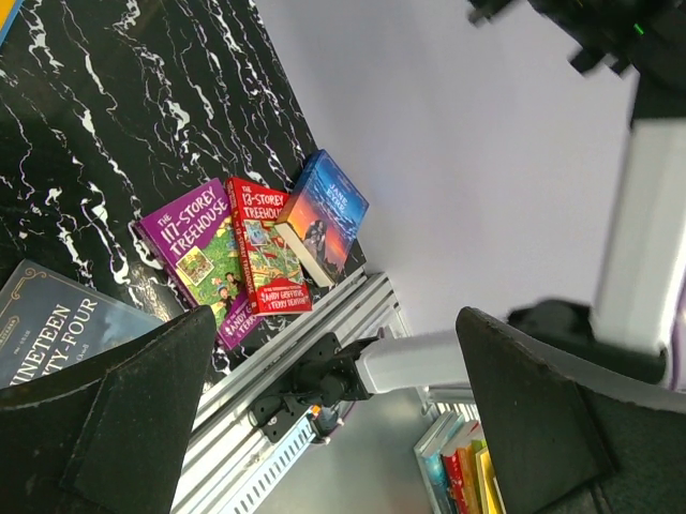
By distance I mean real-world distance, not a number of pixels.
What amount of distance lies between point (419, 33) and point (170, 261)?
0.505 meters

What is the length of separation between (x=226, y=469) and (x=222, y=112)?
1.669ft

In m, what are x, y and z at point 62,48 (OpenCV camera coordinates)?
(-0.328, -0.247, 0.481)

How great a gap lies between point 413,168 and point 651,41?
0.478 m

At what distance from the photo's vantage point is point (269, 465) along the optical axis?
581mm

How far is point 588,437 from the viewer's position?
73mm

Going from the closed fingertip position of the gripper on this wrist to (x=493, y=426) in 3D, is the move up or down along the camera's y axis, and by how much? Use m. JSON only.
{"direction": "down", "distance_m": 0.027}

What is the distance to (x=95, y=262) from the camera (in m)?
0.464

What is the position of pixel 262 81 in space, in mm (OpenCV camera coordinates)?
(-143, -309, 718)

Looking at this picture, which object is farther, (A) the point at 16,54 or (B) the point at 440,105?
(B) the point at 440,105

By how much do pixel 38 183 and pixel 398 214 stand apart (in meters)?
0.562

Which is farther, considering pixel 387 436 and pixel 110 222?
pixel 387 436

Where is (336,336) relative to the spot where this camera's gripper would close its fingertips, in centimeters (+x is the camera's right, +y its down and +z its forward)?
(-1.3, 11.2, 57.3)

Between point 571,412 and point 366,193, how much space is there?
2.481 ft

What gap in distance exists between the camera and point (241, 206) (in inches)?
23.07

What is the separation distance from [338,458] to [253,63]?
2.222 ft

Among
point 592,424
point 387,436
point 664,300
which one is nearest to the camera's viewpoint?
point 592,424

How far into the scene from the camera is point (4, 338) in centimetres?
37.7

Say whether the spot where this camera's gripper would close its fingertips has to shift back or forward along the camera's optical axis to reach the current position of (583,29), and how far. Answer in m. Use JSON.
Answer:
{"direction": "forward", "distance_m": 0.160}

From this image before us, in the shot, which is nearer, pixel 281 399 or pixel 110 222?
pixel 110 222

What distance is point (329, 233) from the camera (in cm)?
72.0

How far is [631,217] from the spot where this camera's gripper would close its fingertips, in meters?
0.283

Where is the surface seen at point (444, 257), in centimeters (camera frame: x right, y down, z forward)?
(18.8, -0.6, 79.0)

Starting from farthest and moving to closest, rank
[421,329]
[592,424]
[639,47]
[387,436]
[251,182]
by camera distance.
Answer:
1. [421,329]
2. [387,436]
3. [251,182]
4. [639,47]
5. [592,424]

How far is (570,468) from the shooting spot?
79 mm

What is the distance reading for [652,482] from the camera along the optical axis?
62 mm

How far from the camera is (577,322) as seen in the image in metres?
0.389
